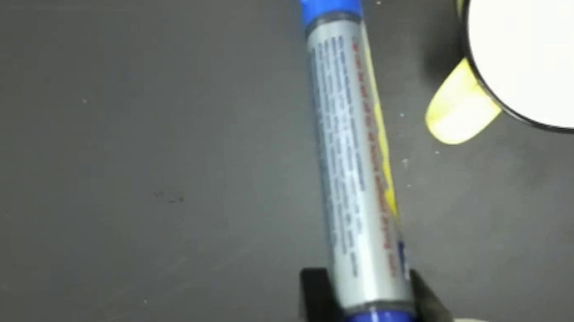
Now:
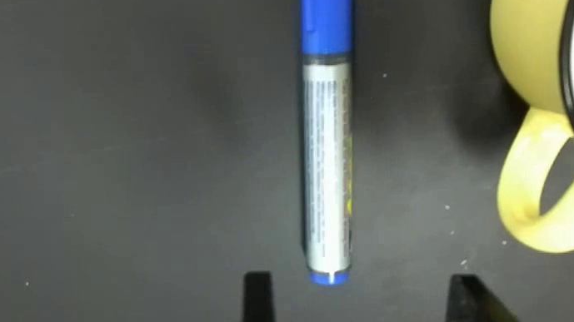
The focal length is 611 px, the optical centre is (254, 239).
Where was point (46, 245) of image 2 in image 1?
[105, 72]
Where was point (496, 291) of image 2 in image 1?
[423, 190]
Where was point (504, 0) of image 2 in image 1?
out of view
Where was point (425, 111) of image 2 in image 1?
[402, 37]
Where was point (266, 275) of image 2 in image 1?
on the gripper
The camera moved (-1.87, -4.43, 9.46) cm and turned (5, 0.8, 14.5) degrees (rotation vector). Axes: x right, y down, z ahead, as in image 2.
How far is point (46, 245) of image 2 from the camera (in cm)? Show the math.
Same point in image 1: (105, 72)
Lens distortion: small
Without the rotation = (105, 72) rotated by (-5, -0.8, -14.5) degrees = (69, 170)
Shift in y = 170 - 245 = -75 px
Pixels from centre = 170 - 239 = -69 px
Depth = (focal length * move down - pixels from centre * move ahead) / shift = (611 * (-4.43) - (-69) * 9.46) / (-75) = (-2706.73 - (-652.74)) / (-75) = -2053.99 / (-75) = 27.4 cm
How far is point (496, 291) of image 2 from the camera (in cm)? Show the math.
Same point in image 1: (423, 190)
Lens distortion: small
Without the rotation = (423, 190) rotated by (-5, -0.8, -14.5) degrees = (402, 204)
Shift in x = 402 - 496 = -94 px
Pixels from centre = 402 - 254 = 148 px
Depth = (focal length * move right - pixels from centre * move ahead) / shift = (611 * (-1.87) - 148 * 9.46) / (-94) = (-1142.57 - 1400.08) / (-94) = -2542.65 / (-94) = 27.0 cm
